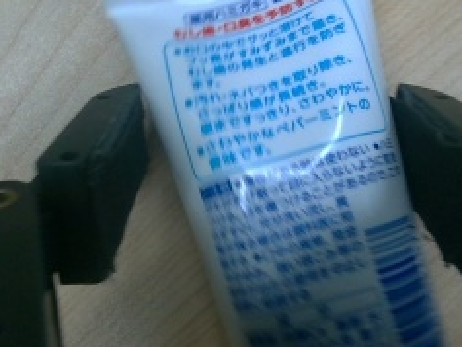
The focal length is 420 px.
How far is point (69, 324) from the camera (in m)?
0.107
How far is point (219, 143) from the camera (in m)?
0.092
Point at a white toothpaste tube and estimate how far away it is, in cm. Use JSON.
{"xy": [248, 28], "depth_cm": 9.3}
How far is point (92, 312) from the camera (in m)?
0.107
